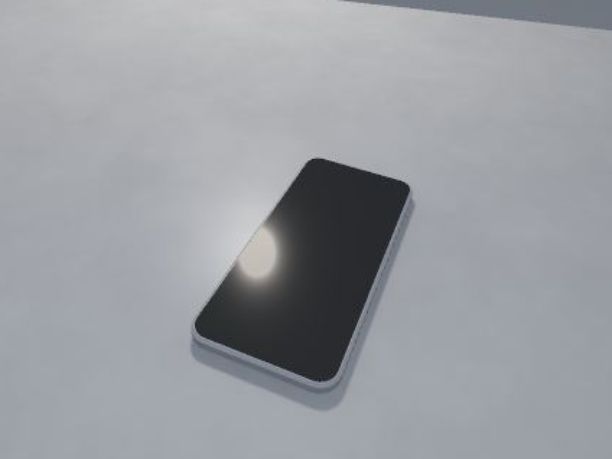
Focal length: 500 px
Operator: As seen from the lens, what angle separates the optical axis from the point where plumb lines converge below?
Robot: 45°.
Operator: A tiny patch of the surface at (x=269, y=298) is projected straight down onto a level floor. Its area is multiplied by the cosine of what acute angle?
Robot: 0°.
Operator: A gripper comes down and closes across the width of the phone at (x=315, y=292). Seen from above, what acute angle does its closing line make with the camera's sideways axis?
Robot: 21°.
